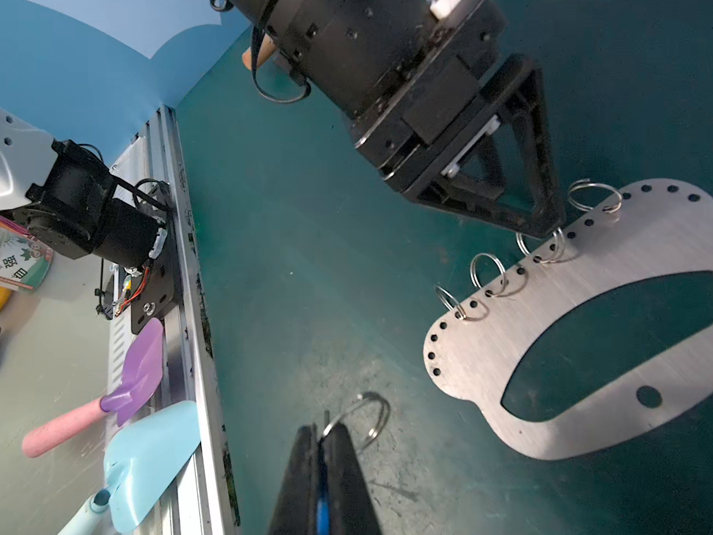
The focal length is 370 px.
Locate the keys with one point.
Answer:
(321, 517)

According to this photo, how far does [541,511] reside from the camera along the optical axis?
177 millimetres

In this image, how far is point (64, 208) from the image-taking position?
30.2cm

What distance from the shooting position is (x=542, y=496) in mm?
178

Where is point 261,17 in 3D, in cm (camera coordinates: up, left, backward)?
(9.9, 4.1, -14.4)

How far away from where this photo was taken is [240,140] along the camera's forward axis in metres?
0.419

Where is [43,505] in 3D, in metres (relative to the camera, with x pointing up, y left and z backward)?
(-0.217, 0.307, -0.350)

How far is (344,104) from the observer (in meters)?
0.161

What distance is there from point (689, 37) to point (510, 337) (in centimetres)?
18.3

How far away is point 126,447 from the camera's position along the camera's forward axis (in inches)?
11.41

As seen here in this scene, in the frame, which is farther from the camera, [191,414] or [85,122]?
[85,122]

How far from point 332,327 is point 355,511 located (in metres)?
0.192

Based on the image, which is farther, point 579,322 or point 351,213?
point 351,213

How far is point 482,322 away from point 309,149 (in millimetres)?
221

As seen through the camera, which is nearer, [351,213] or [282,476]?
[282,476]

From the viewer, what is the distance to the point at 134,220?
0.375 m

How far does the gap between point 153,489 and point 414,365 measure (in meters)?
0.216

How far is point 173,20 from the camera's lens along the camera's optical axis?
527mm
